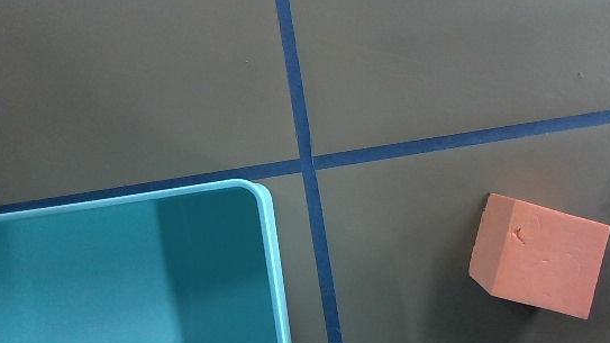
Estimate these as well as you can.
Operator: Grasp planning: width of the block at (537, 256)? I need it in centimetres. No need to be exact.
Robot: ~8 cm
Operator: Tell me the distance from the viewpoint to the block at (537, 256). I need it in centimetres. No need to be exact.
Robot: ~32 cm
